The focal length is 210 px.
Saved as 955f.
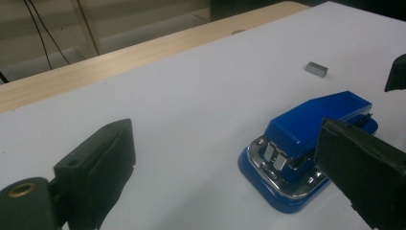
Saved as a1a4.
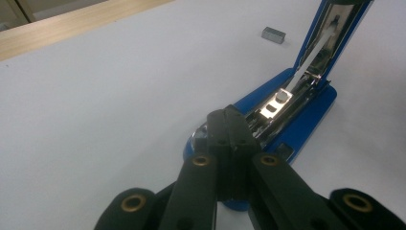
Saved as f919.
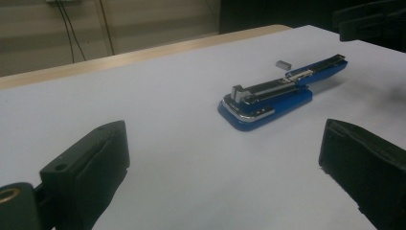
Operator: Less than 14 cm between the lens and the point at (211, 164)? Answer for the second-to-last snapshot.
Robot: yes
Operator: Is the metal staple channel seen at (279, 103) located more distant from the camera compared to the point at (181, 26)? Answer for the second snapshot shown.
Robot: no
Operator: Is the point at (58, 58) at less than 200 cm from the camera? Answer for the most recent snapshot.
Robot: yes
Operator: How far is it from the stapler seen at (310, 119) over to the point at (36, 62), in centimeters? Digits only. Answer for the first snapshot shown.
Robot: 137
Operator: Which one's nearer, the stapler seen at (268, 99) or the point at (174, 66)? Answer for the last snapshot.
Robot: stapler seen at (268, 99)
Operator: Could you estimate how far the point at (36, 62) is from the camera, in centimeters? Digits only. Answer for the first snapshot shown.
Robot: 109
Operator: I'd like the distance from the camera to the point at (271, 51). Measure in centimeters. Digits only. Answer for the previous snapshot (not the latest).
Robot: 22
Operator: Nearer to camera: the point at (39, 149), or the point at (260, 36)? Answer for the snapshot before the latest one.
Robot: point at (39, 149)
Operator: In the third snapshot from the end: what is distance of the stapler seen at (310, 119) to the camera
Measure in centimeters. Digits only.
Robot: 13
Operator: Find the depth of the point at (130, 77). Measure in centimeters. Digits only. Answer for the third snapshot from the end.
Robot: 25
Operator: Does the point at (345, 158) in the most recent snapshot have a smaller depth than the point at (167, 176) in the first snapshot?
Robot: yes
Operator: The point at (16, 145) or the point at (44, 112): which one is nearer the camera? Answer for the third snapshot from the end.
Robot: point at (16, 145)
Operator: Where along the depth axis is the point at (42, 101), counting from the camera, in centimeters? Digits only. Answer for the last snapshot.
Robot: 27
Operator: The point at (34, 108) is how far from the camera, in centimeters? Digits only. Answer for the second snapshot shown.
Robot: 16
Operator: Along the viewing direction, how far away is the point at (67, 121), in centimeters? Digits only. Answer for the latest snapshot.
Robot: 24
